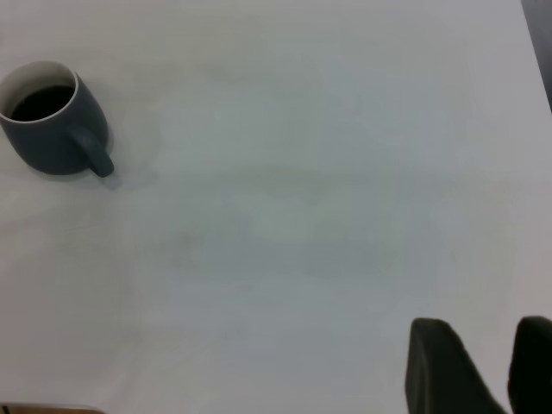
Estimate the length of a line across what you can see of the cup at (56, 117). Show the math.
Physical size ~ 11.3 cm
Opposite edges: (56, 63), (56, 174)
Size in pixels = 174 - 63 = 111 px
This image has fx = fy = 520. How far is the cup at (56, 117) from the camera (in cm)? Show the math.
Distance from the camera = focal length * physical size / size in pixels = 520 * 11.3 / 111 = 52.9 cm
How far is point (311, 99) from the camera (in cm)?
61.0
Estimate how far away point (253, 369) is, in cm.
45.8
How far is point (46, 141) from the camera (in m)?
0.505
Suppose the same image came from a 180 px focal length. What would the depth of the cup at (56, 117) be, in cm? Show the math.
Distance from the camera = focal length * physical size / size in pixels = 180 * 11.3 / 111 = 18.3 cm
